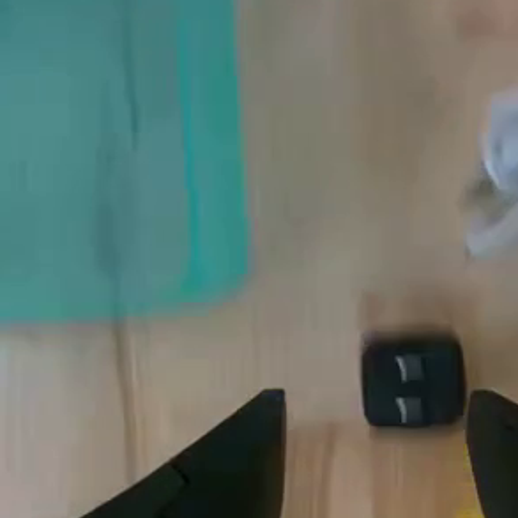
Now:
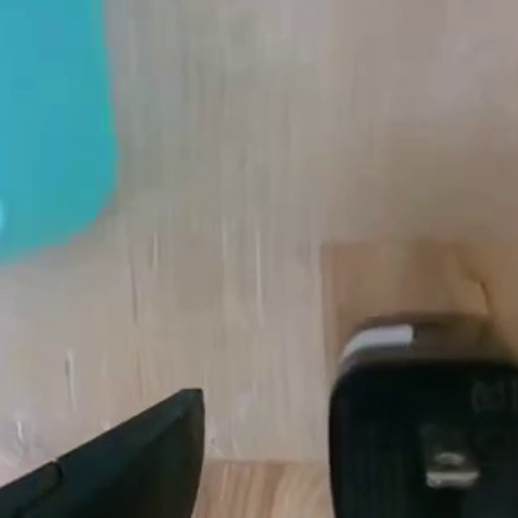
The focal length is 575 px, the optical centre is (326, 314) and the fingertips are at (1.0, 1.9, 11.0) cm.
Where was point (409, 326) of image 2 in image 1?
[405, 330]
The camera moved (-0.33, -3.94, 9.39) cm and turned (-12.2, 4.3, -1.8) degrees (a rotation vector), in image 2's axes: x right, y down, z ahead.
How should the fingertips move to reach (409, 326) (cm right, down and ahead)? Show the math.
Match in image 1: (405, 330)
Lens distortion: small
With the camera's turn undone = (405, 330) rotated by (12.2, -4.3, 1.8) degrees = (364, 208)
Shift in y = 208 - 326 = -118 px
Pixels from centre = 208 - 314 = -106 px
Depth = (focal length × move down - pixels from centre × move ahead) / shift = (575 × (-3.94) - (-106) × 9.39) / (-118) = (-2265.5 - (-995.34)) / (-118) = -1270.16 / (-118) = 10.8 cm
Right of the camera = (x - centre x) × depth / focal length = (409 - 326) × 10.8 / 575 = 1.6 cm
Down from the camera = (y - centre y) × depth / focal length = (326 - 314) × 10.8 / 575 = 0.2 cm
Offset = (right, down, depth) - fingertips = (1.6, 0.2, 10.8) - (1.0, 1.9, 11.0) = (0.6, -1.7, -0.2) cm
If I closed now, would that point be between the fingertips? maybe
